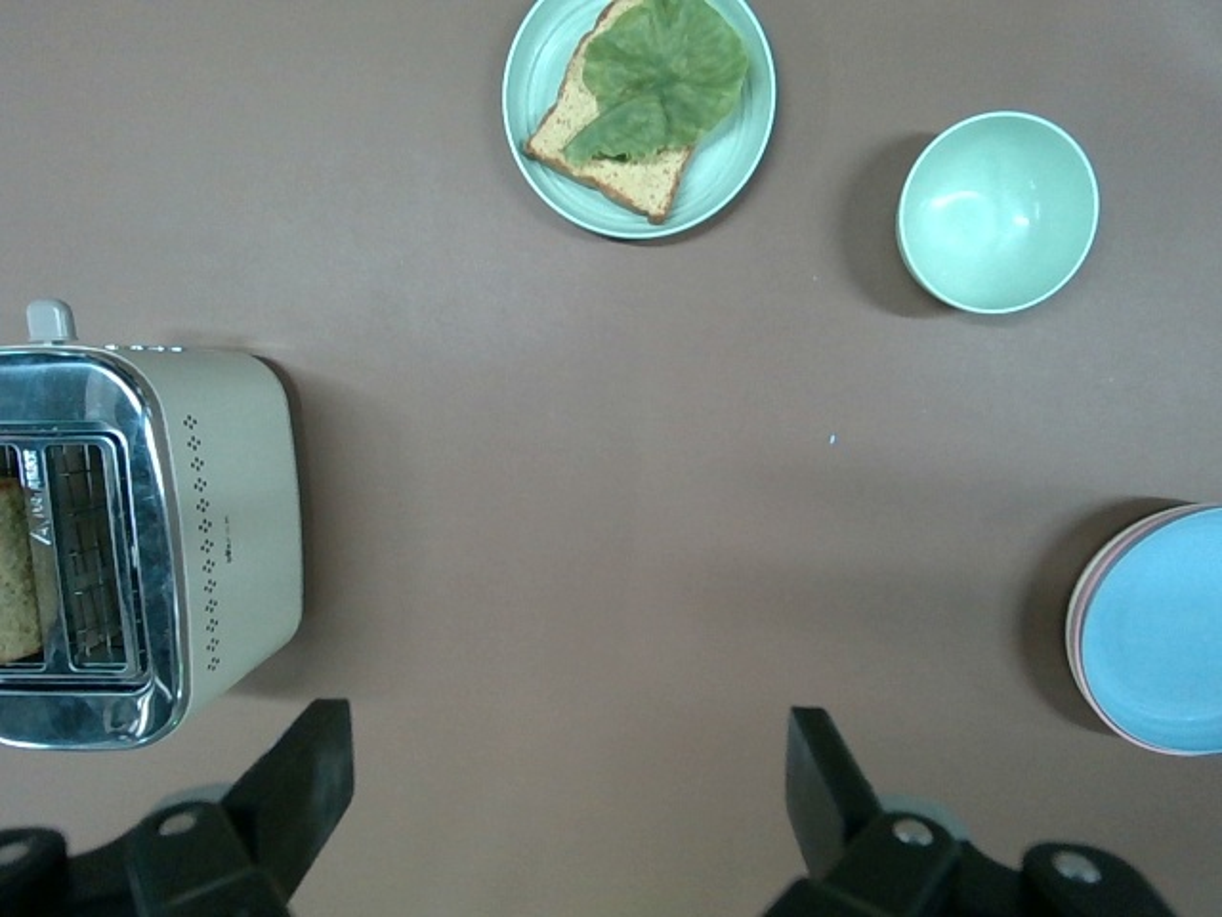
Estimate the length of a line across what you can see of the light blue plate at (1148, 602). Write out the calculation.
Physical span: about 17.8 cm
Edge pixels: (1145, 520), (1145, 746)
Apparent span = 746 - 520 = 226 px
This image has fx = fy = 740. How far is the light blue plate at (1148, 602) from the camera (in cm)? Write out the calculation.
Distance = focal length * physical span / apparent span = 740 * 17.8 / 226 = 58.3 cm
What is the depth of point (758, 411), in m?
0.582
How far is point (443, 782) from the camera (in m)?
0.638
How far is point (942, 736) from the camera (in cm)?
60.9
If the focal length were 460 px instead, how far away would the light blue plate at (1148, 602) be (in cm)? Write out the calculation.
Distance = focal length * physical span / apparent span = 460 * 17.8 / 226 = 36.2 cm
